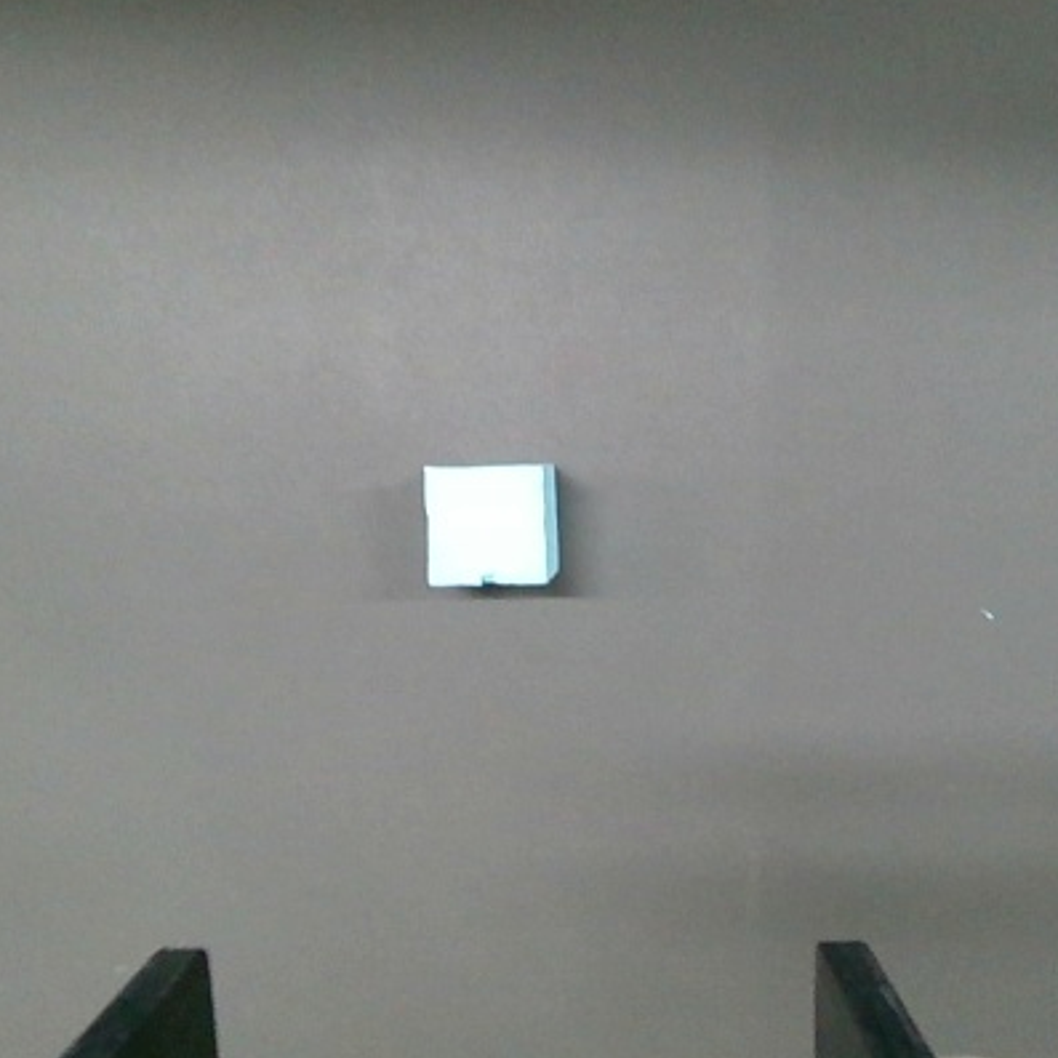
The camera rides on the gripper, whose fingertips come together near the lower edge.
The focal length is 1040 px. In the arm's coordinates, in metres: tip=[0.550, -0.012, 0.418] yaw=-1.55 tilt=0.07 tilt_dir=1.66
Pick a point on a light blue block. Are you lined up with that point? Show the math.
Light blue block: pixel (489, 510)
Going straight down, the gripper lands at: (615, 663)
Offset right in the image ≈ -0.063 m
Offset up in the image ≈ 0.085 m
Image right, in the arm's axes = (cos(yaw), sin(yaw)) = (cos(-1.55), sin(-1.55)) = (0.021, -1.000)
Image up, in the arm's axes = (-sin(yaw), cos(yaw)) = (1.000, 0.021)
Move = offset right × image right + offset up × image up = -0.063 × (0.021, -1.000) + 0.085 × (1.000, 0.021) = (0.084, 0.065) m
Goal = tip + move = (0.550, -0.012) + (0.084, 0.065) = (0.634, 0.053) m
Distance to move = √(0.084² + 0.065²) = 0.106 m
Lined up (within 0.02 m)? 0.106 ≥ 0.02, so no
